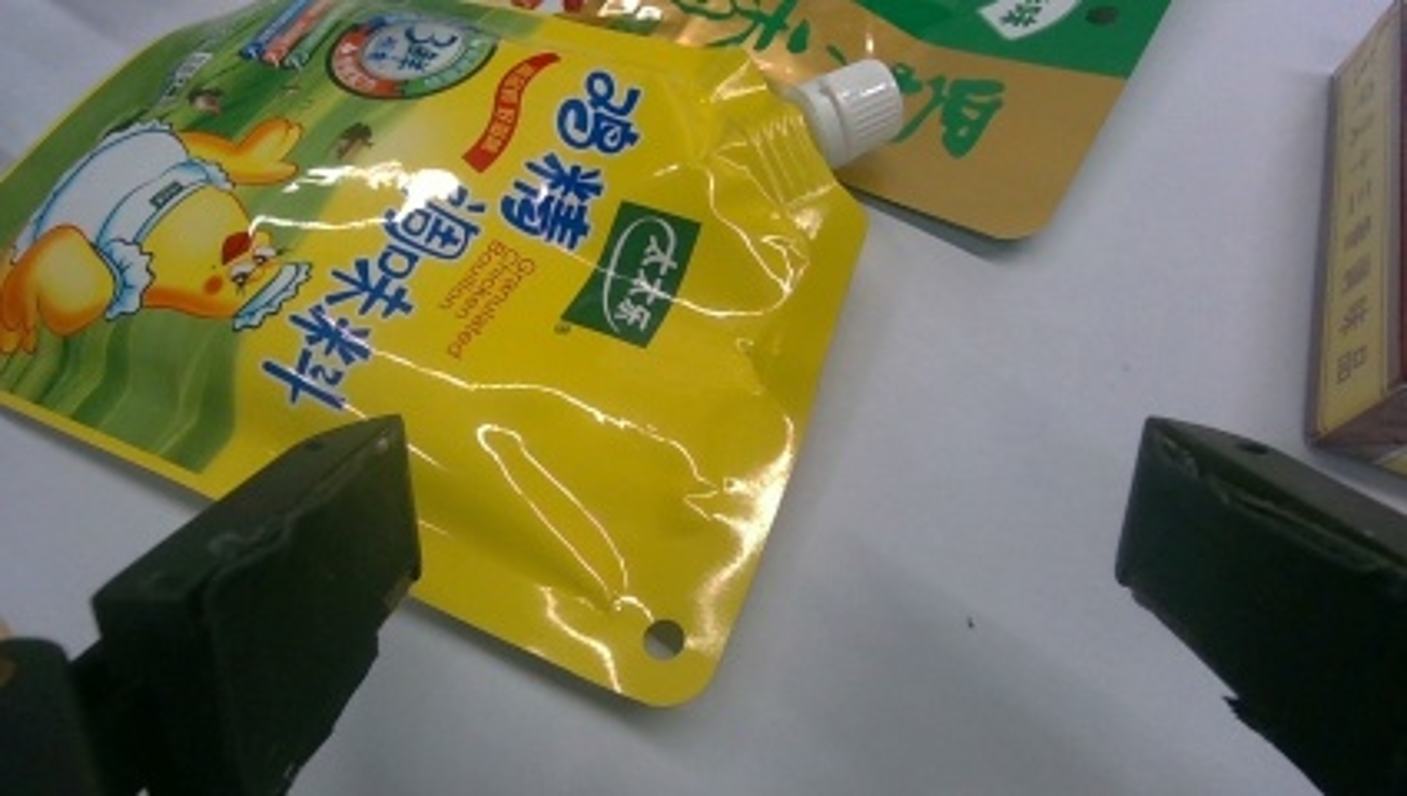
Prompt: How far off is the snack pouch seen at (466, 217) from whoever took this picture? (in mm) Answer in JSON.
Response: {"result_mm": 154}

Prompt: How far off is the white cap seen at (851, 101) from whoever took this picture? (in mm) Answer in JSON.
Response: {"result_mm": 163}

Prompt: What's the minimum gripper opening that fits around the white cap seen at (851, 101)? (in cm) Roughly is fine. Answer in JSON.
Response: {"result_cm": 2}

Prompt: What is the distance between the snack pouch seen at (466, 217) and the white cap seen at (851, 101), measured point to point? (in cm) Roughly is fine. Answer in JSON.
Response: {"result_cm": 9}

